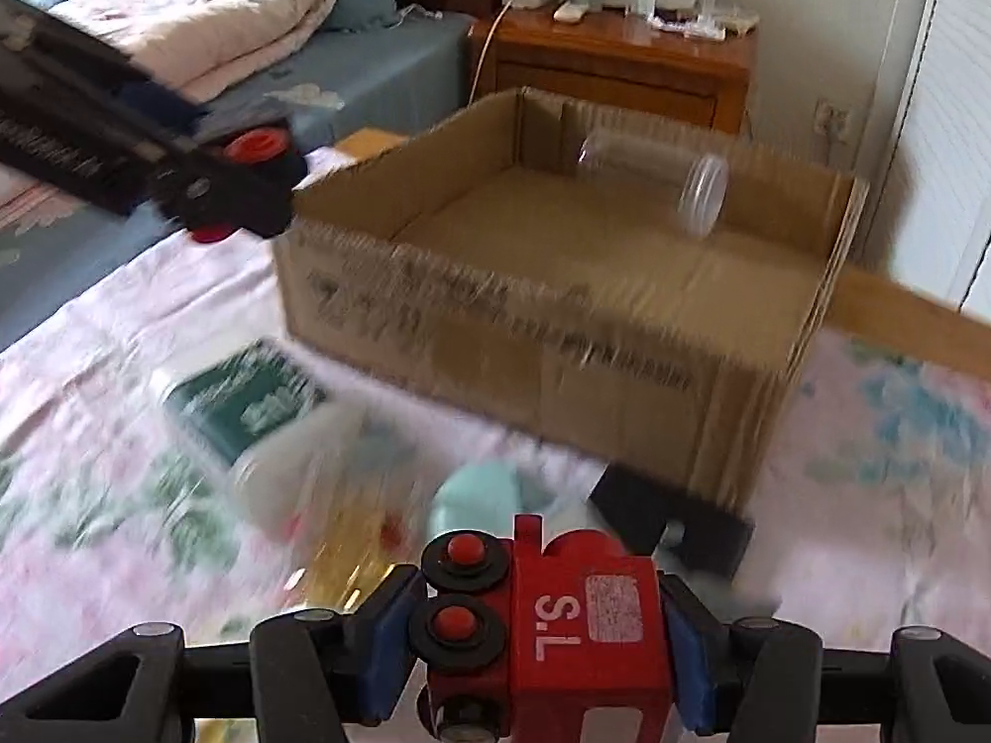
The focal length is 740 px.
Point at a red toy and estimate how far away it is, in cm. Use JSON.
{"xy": [544, 651], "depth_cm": 11.1}
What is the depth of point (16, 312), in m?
0.528
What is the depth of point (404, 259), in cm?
30.3
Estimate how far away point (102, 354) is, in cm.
36.4
